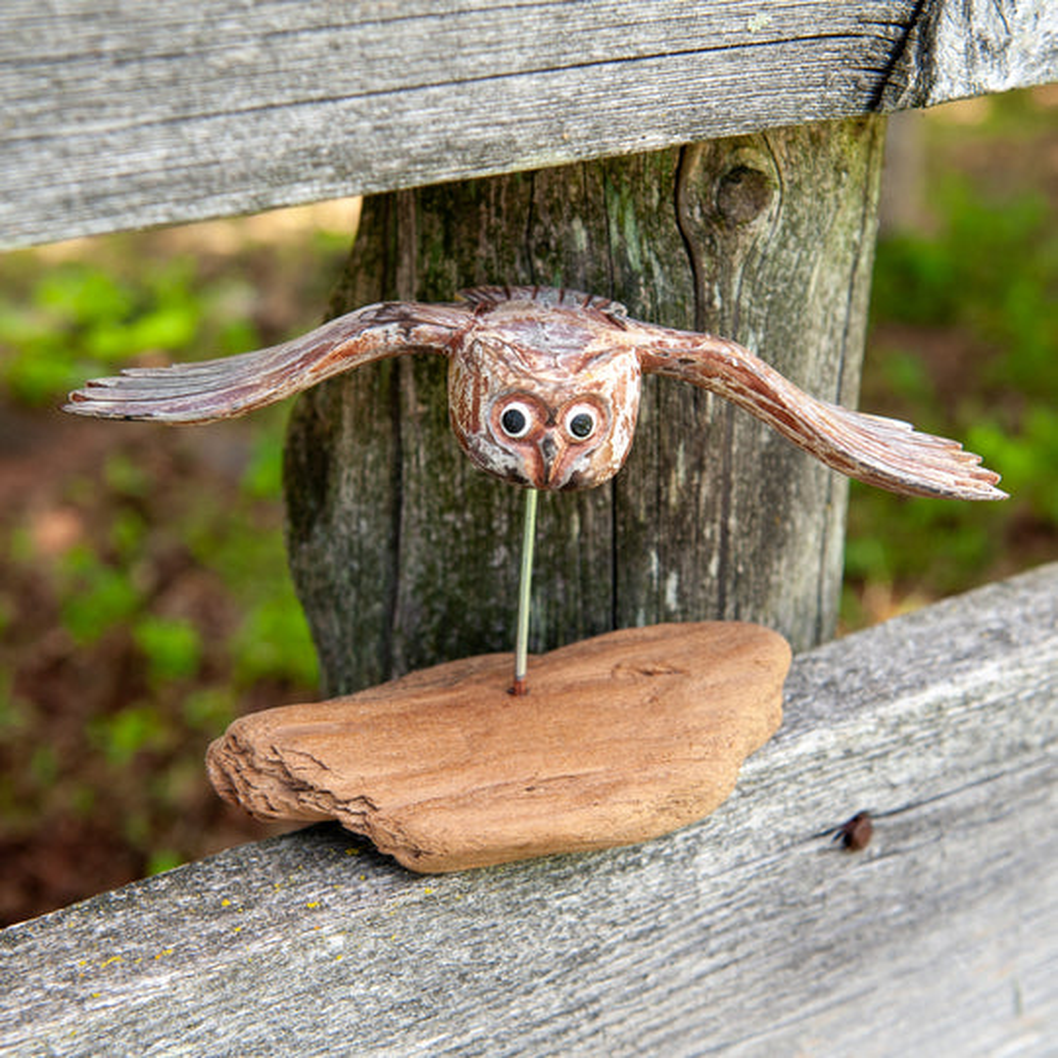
What's the end-to-end length of the driftwood base seen at (522, 753)? Reply in plain English.

Maybe 162 millimeters.

Quick question, how long is the owl body seen at (545, 388)? Reply in plain English.

Roughly 242 millimeters.

Give me the depth of the driftwood base seen at (522, 753). Reply in plain English.

I'd estimate 479 millimeters.

